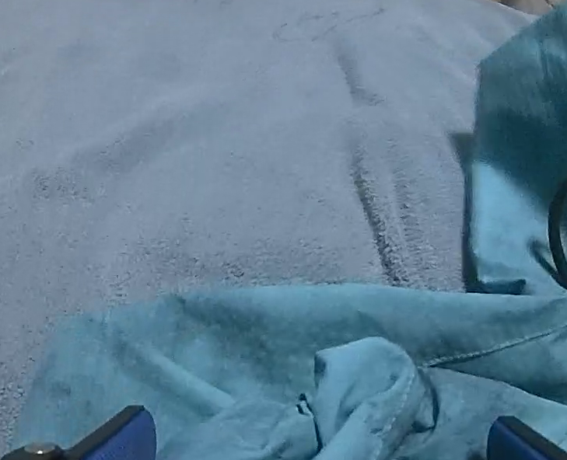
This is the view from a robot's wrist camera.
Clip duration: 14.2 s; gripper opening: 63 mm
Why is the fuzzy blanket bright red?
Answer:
The fuzzy blanket isn't bright red; it is grey.
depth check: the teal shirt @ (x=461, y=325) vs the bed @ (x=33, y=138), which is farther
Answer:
the bed
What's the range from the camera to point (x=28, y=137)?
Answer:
33.1 cm
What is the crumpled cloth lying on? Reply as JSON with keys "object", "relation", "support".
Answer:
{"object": "crumpled cloth", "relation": "on", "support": "fuzzy grey surface"}
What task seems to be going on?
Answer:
The gripper seems to be handling a piece of fabric, perhaps to fold or pick it up.
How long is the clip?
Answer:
14.2 s
